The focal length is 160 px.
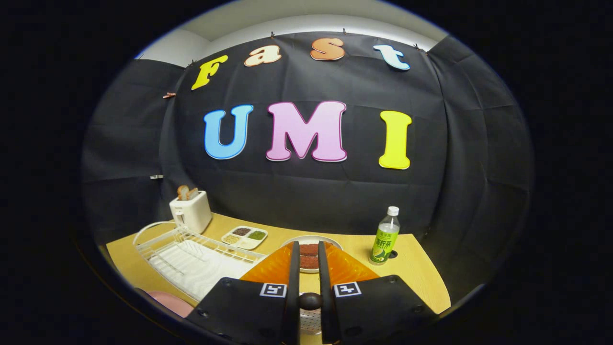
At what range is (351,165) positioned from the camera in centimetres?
64.6

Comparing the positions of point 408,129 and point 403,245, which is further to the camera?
point 408,129

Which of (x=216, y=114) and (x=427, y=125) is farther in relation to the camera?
(x=216, y=114)

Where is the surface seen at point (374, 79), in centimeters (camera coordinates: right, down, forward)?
(32.1, -56.9, 58.0)

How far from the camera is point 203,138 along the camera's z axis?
700 mm

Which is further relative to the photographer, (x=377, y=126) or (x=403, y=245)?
(x=377, y=126)

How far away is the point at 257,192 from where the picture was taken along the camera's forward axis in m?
0.71

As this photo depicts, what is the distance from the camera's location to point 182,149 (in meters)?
0.72

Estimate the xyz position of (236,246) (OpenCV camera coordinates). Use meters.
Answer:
(-0.252, 0.262, 0.446)

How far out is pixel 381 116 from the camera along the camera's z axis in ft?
1.97

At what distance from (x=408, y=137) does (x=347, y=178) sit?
0.37m

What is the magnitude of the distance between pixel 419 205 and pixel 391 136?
419 millimetres

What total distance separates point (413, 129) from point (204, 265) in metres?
1.01

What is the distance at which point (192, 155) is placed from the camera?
2.378 feet

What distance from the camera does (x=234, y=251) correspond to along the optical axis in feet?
1.37

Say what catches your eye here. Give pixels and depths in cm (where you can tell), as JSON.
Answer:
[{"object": "white wire dish rack", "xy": [191, 254]}, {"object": "black cloth wall", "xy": [459, 167]}, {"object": "cream toaster", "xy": [190, 211], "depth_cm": 45.8}, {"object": "pale wooden table", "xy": [416, 268], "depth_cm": 30.6}, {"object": "small white divided tray", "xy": [244, 237], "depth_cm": 51.8}, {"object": "round white plate", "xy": [311, 241], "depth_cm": 51.6}]

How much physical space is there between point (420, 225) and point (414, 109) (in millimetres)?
687

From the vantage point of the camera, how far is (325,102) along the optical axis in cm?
62.2
